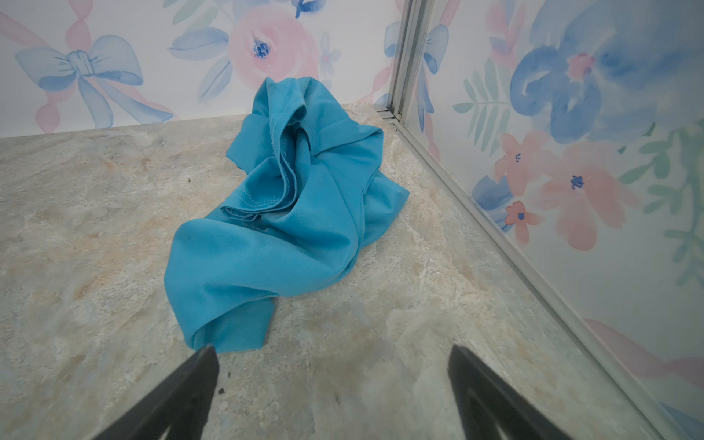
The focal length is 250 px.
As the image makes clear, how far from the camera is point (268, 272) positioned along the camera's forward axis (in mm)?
164

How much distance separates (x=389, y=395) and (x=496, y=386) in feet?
0.411

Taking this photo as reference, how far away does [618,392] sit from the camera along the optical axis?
0.175 meters

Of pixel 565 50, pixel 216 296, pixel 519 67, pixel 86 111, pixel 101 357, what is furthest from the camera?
pixel 86 111

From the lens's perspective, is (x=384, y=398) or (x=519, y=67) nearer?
(x=384, y=398)

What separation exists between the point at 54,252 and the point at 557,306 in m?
0.516

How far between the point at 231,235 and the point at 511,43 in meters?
0.357

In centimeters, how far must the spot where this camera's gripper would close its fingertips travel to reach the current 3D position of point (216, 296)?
9.8

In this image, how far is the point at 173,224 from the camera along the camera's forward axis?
0.859 feet

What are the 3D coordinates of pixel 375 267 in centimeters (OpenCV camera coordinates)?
(3.9, 4.3, 23.5)

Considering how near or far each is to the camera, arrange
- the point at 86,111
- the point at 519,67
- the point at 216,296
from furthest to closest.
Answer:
the point at 86,111
the point at 519,67
the point at 216,296

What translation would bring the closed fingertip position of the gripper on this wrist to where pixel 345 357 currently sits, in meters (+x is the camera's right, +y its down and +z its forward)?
(0.010, 0.046, 0.089)

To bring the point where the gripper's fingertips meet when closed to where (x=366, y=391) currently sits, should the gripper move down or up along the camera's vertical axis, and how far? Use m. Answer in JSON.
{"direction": "down", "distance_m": 0.061}

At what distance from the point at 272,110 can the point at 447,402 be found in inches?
9.42

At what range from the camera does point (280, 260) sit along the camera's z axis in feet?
0.551

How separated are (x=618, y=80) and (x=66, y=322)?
481 mm

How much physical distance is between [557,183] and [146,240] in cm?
42.8

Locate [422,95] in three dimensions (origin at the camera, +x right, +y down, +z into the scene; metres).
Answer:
(0.161, -0.212, 0.449)

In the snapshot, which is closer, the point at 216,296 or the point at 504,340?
the point at 216,296

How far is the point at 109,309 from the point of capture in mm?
202

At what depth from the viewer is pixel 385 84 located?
48.8 cm

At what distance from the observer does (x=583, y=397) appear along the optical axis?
0.563 ft

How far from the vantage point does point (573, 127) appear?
0.237 meters

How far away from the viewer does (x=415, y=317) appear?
0.205 metres

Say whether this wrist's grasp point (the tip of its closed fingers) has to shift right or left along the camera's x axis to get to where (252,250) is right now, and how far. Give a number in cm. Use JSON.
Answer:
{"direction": "left", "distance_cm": 5.4}

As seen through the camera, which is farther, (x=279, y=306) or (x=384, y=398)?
(x=279, y=306)

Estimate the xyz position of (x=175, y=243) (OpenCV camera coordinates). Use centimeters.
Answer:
(-12.5, 1.8, 19.6)
